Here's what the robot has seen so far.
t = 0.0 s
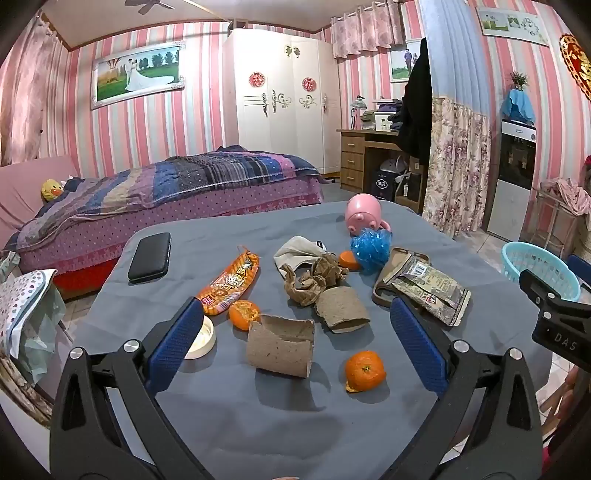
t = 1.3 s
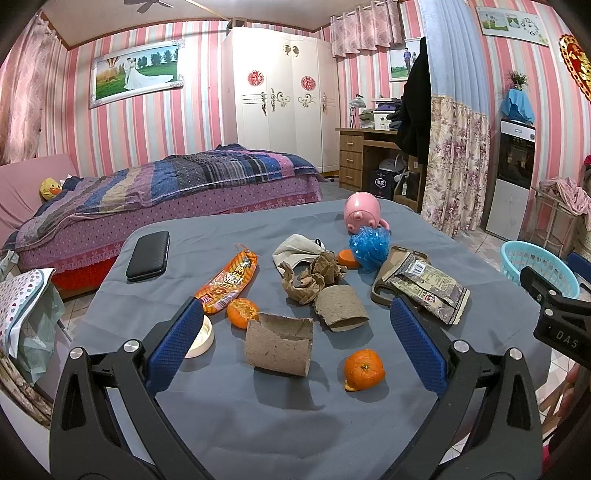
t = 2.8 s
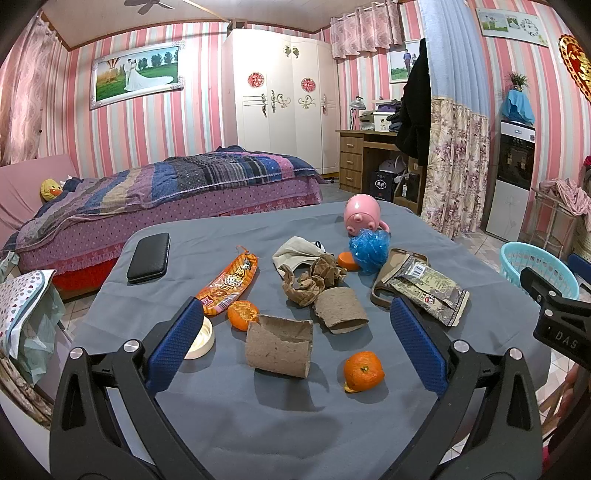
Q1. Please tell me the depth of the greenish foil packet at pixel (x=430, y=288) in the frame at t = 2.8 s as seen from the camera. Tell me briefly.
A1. Depth: 27.0 centimeters.

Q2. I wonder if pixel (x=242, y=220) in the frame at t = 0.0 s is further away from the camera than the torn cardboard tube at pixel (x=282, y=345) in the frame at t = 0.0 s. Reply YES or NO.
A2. YES

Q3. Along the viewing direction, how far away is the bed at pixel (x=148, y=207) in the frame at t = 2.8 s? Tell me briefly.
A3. Its depth is about 97.8 centimeters.

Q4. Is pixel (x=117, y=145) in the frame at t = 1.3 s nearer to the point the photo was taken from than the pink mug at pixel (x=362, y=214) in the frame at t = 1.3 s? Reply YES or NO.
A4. NO

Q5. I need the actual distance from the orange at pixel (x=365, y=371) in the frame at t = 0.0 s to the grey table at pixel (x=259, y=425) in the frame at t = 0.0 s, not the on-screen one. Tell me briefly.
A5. Looks like 10.6 centimeters.

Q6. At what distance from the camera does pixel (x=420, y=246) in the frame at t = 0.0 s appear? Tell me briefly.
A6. Depth: 40.0 centimeters.

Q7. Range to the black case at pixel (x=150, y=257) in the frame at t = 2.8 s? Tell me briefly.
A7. About 37.2 centimeters.

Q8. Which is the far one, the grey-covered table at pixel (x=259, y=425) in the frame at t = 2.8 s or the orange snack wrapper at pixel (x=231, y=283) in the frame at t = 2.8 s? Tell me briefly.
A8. I think the orange snack wrapper.

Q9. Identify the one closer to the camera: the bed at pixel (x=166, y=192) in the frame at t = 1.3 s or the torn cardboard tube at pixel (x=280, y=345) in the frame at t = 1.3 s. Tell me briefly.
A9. That's the torn cardboard tube.

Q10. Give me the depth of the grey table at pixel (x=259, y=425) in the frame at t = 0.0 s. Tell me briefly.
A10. About 14.4 centimeters.

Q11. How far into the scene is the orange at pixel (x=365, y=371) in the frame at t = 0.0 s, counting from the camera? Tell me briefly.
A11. It's 17.1 centimeters away.

